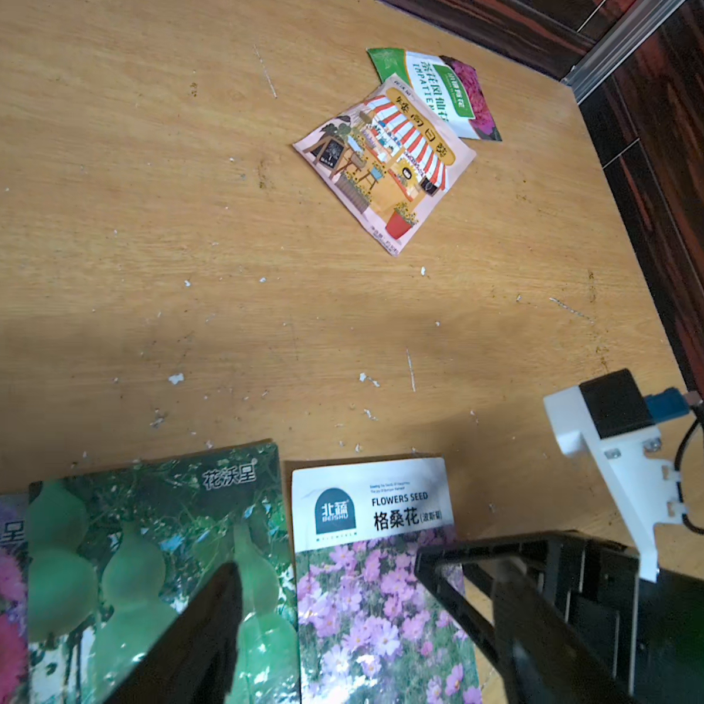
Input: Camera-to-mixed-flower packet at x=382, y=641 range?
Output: 22.7 cm
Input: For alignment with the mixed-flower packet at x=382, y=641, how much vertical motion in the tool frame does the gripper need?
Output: Down 15.1 cm
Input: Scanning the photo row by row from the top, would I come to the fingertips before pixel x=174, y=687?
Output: Yes
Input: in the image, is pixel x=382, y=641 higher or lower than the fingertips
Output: Lower
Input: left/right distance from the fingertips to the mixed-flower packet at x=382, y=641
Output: Right 1.3 cm
